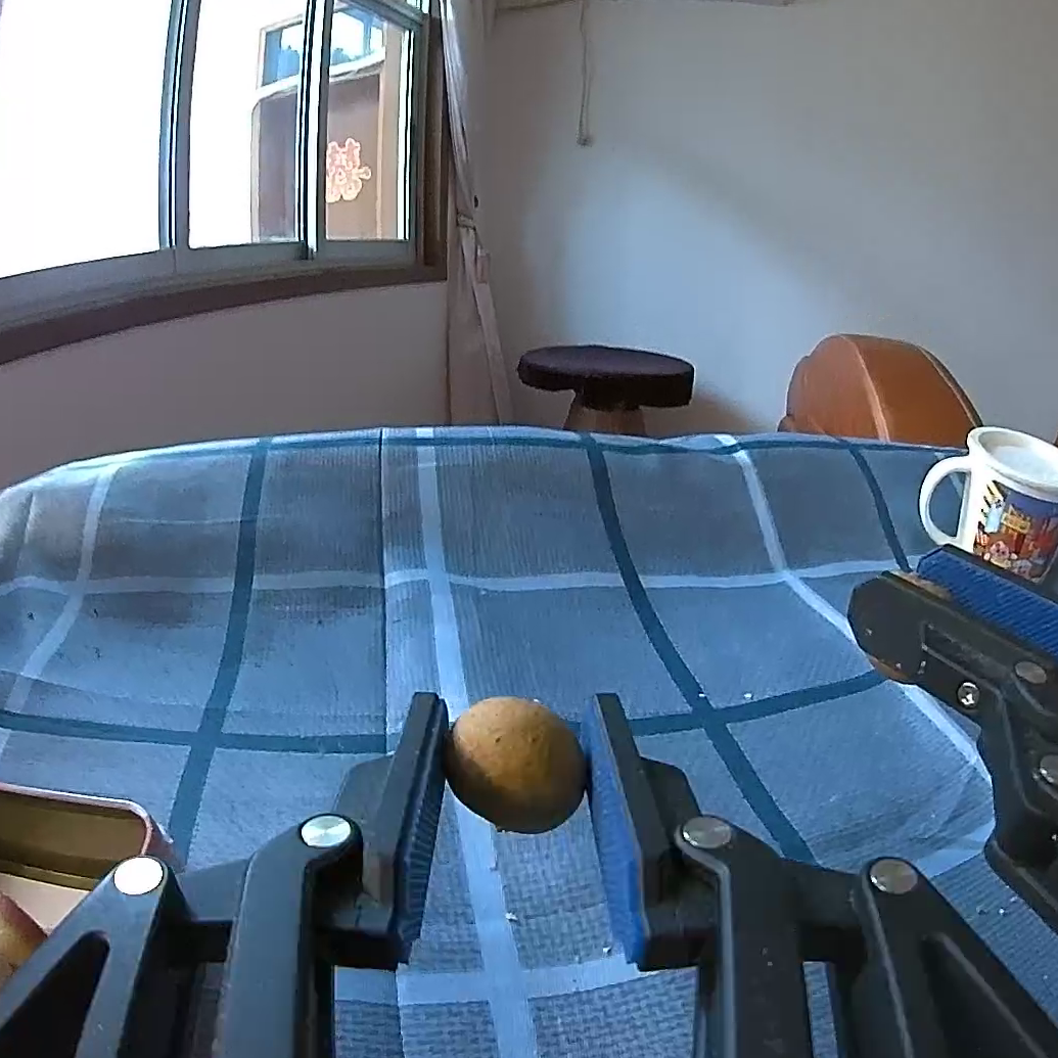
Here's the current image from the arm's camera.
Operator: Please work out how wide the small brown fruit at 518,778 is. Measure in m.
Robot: That'd be about 0.026 m.
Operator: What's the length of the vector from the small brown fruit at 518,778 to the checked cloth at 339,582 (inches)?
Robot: roughly 9.0 in
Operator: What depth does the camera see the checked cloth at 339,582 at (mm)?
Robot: I'd estimate 311 mm.
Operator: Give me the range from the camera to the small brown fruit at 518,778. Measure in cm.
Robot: 9.9 cm, roughly.
